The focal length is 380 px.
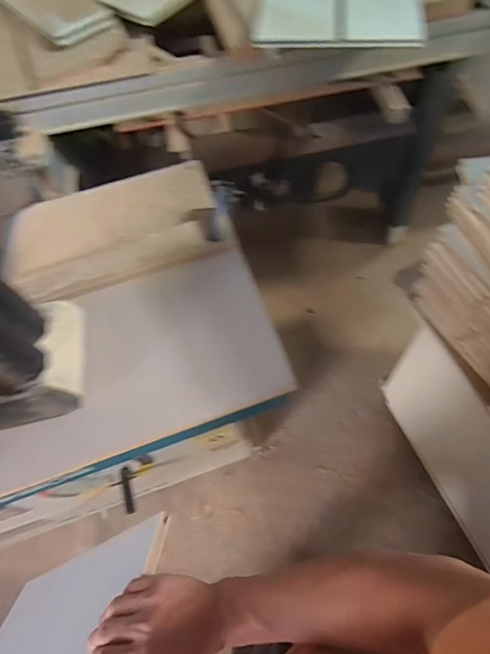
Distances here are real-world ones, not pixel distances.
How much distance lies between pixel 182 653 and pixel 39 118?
1120mm

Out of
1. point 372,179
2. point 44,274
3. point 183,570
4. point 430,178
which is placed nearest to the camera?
point 44,274

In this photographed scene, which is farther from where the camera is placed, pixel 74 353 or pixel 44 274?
pixel 44 274

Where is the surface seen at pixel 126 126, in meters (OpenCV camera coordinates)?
(-0.320, -0.542, 1.121)

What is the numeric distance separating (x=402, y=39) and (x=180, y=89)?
55.6 cm

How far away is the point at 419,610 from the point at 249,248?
1.461m

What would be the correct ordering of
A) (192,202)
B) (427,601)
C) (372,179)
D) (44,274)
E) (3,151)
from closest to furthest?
(427,601) → (44,274) → (192,202) → (3,151) → (372,179)

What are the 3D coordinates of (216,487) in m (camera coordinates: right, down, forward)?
(-0.104, 0.623, 1.446)

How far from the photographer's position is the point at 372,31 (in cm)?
84.2

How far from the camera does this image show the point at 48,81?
37.82 inches

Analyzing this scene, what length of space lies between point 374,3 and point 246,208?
75.1 cm

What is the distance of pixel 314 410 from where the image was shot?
4.754 ft

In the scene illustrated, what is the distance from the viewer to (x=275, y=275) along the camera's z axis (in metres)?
1.731

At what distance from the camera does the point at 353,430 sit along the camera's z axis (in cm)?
140.8

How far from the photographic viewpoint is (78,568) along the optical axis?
61.3cm

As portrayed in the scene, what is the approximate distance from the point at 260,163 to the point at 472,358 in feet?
3.269

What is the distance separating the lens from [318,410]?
144.7 cm

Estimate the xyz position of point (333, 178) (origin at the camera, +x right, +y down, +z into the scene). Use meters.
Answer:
(0.350, -0.566, 1.507)

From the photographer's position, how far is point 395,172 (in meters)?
1.692

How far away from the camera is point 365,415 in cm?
140.9

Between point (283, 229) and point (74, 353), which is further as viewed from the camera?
point (283, 229)

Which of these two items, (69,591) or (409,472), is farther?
(409,472)

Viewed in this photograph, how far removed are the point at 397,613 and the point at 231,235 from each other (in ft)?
2.377
